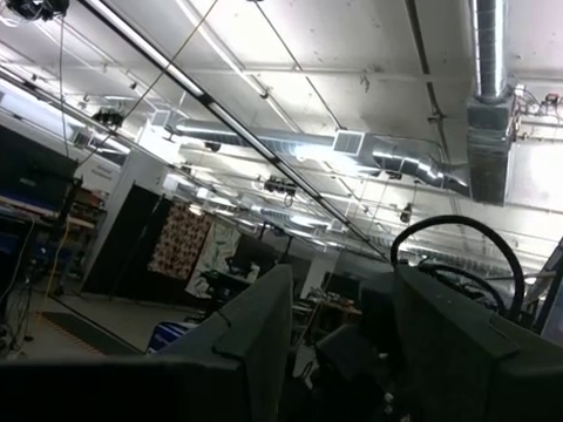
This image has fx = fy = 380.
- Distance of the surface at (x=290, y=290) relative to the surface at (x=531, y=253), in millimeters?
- That's roughly 5511 mm.
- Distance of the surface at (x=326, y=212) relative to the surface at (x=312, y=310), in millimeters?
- That's roughly 1360 mm.
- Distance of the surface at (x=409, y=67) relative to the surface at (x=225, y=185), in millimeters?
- That's roughly 3466 mm.
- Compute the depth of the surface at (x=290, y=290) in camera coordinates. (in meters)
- 0.093 m or so.
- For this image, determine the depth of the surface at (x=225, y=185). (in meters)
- 5.658 m from the camera.
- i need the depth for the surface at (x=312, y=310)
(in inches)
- That's 199.6 in.
